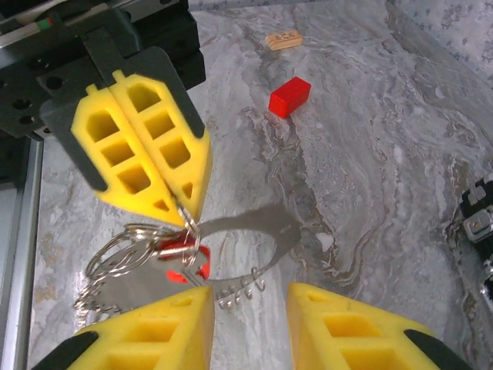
1. How far does the TCP still need to travel forward to reach the level of the red key located at (173, 277) (millimetres)?
About 26 mm.
2. How far is the red block located at (293, 92) from my fingertips (millimetres)?
About 376 mm.
3. Checking alignment with the red key located at (173, 277): does the arm go left or right?
Left.
